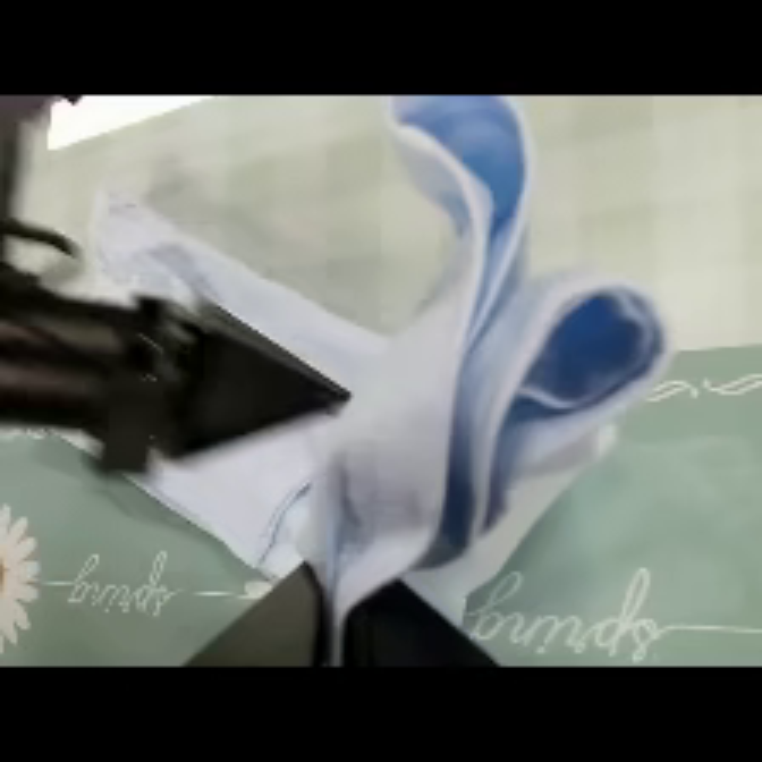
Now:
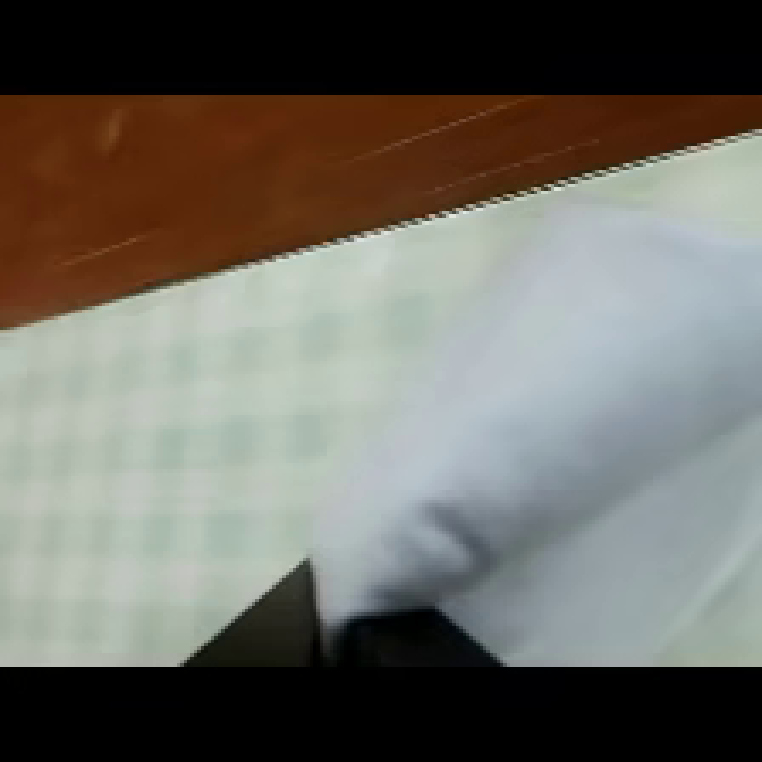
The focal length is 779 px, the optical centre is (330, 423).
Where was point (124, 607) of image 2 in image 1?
out of view
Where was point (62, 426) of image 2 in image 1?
out of view
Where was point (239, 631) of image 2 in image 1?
on the gripper
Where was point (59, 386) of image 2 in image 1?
out of view
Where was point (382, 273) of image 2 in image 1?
out of view
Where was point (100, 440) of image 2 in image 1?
out of view
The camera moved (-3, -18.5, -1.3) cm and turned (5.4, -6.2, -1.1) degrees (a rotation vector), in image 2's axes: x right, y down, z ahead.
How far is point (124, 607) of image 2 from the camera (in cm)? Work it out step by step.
Same point in image 1: out of view, so can't triangulate
Depth ≈ 69.3 cm
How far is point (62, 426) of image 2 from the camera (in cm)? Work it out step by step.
Same point in image 1: out of view, so can't triangulate
Depth ≈ 79.0 cm
